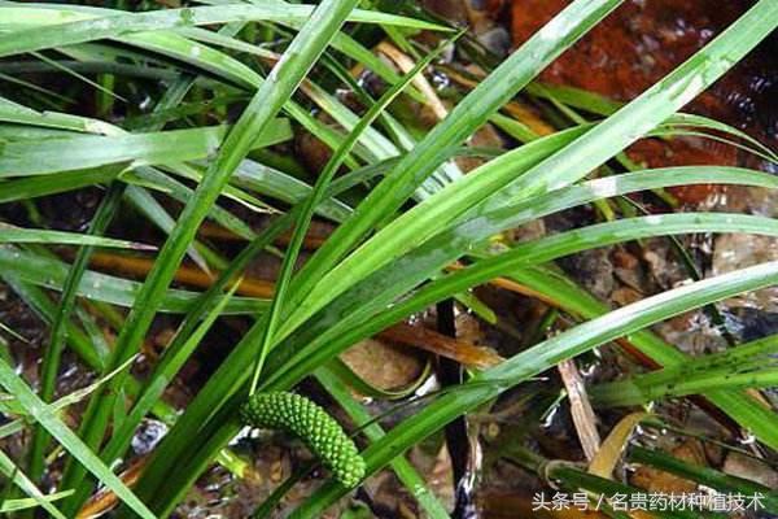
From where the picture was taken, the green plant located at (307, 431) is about 57.5cm away.
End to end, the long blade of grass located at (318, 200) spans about 16.3cm.
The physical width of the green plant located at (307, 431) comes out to 1.4cm.
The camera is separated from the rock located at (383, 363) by 81.0cm.
